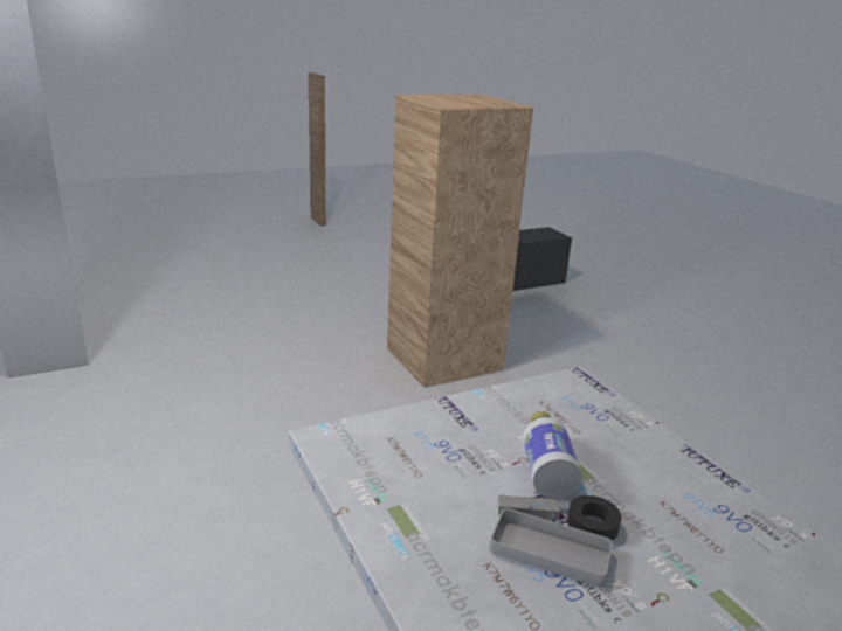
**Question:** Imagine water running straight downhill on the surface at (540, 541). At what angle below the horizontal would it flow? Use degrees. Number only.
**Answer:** 0

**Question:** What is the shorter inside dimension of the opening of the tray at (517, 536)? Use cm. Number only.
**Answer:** 5.7

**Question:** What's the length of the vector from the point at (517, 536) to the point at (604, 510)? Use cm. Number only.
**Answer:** 11.3

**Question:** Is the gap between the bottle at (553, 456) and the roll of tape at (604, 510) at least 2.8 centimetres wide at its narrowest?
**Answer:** no

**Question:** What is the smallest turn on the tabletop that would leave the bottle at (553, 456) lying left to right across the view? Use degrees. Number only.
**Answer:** 90

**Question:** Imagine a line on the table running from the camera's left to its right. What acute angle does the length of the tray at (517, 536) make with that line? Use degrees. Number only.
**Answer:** 22

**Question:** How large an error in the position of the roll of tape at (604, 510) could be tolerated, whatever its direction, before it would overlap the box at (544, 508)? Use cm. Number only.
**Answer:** 0.9

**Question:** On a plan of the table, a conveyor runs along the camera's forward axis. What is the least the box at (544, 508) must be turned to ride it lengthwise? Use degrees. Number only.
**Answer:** 88

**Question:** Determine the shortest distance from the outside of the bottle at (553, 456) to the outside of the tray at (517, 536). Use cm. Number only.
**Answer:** 5.1

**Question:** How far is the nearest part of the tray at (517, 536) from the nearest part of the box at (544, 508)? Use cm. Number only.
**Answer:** 0.7

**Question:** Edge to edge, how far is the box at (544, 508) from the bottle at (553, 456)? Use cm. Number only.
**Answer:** 1.5

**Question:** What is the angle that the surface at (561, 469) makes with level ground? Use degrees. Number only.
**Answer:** 90

